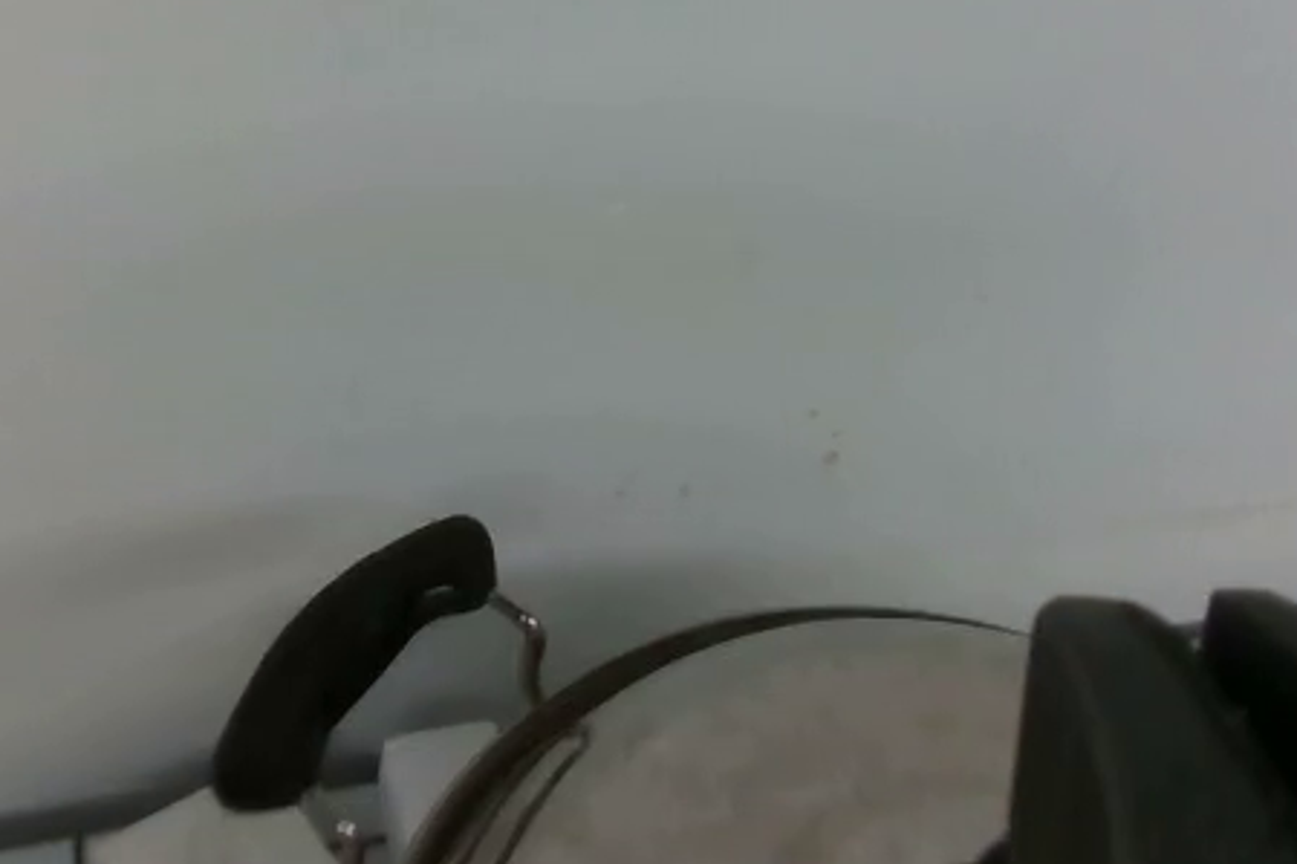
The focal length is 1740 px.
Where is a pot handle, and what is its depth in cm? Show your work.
Pixel: (434, 570)
Opposite edges: (298, 613), (371, 683)
Apparent size = √((371 − 298)² + (683 − 613)²) = 101 px
Actual size ≈ 2.3 cm
Depth = focal length × actual size / apparent size = 1740 × 2.3 / 101 = 39.6 cm
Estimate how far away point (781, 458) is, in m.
0.48
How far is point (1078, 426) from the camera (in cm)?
50.0
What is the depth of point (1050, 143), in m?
0.42
